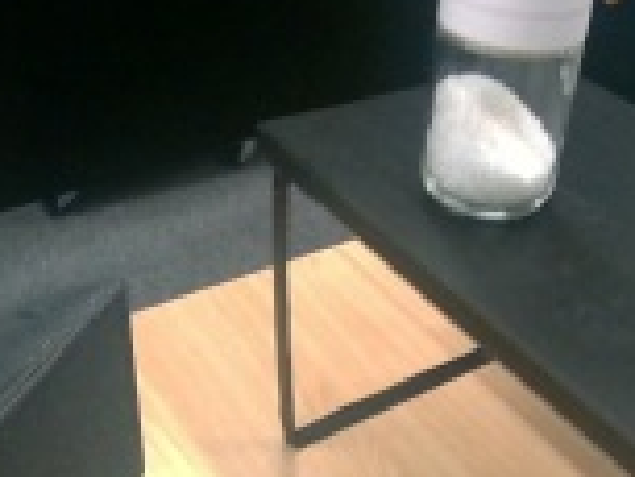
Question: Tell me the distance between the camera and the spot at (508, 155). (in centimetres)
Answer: Around 37 cm.

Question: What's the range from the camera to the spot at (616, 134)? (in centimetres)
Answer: It's 45 cm away.

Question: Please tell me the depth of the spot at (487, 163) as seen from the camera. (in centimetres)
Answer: The spot at (487, 163) sits about 37 cm away.

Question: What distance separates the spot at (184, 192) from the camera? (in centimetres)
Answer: Roughly 202 cm.

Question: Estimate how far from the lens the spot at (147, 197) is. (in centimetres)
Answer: I'd say 200 cm.

